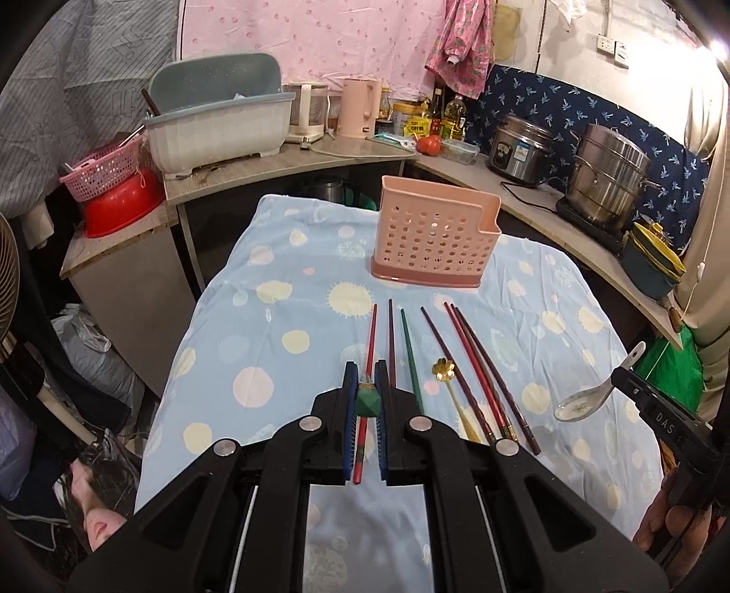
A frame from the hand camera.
Q1. Say how far pixel (251, 100) is from pixel (347, 258). Give it in millimeters. Leave out the unit.
A1. 481

Q2. Guess how far pixel (432, 299) is from the lens. Give it in millimeters. Leave out the unit.
A2. 413

Q3. By what amount is pixel (347, 258) deeper than pixel (267, 373)? Give it in millimeters. Leave out the unit.
A3. 173

Q4. Which is farther from the spot the photo was taken from, pixel (400, 465) or pixel (417, 246)?
A4. pixel (417, 246)

Q5. As seen in the photo, which lies farther from the camera: pixel (251, 100) or pixel (289, 154)?
A5. pixel (289, 154)

